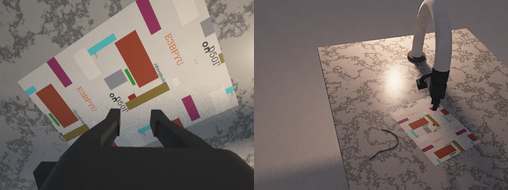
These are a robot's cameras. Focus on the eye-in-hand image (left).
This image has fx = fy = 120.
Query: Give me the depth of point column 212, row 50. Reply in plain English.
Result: The camera sees point column 212, row 50 at a depth of 0.172 m.
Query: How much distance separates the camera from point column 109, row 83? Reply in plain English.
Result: The distance between the lens and point column 109, row 83 is 0.192 m.
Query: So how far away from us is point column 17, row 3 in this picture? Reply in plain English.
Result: Relative to the camera, point column 17, row 3 sits at a depth of 0.163 m.
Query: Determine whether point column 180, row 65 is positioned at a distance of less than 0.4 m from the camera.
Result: Yes
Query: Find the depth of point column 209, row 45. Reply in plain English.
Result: Point column 209, row 45 is at a depth of 0.170 m.
